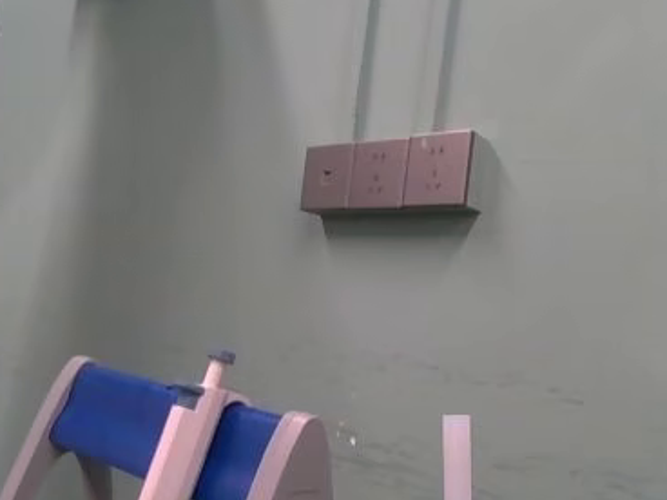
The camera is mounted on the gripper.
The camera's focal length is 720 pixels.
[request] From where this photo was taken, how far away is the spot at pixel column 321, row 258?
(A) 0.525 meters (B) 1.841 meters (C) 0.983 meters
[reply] (C) 0.983 meters
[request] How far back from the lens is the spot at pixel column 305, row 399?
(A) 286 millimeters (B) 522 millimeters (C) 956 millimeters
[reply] (C) 956 millimeters
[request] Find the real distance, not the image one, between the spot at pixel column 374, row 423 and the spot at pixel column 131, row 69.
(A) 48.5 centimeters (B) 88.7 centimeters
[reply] (B) 88.7 centimeters
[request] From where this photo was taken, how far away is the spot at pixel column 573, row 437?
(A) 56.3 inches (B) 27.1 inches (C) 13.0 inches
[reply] (B) 27.1 inches
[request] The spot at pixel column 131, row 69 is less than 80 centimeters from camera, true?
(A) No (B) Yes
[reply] (A) No
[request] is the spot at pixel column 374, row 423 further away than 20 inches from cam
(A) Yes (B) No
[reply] (A) Yes
